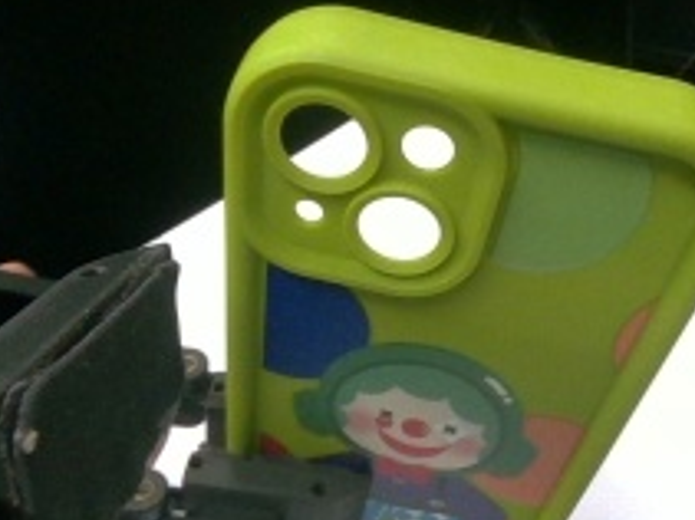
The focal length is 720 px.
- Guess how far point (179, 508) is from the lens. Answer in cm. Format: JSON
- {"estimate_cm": 15.7}
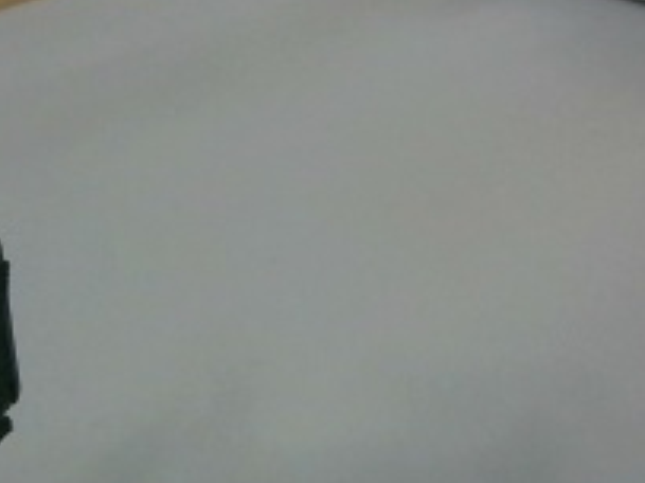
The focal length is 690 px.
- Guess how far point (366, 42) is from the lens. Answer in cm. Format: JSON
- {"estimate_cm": 37.2}
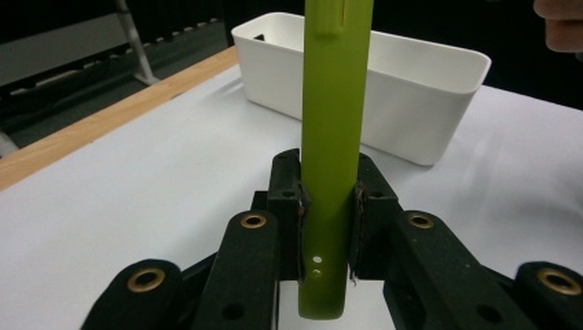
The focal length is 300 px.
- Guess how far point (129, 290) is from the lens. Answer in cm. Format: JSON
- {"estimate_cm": 5.5}
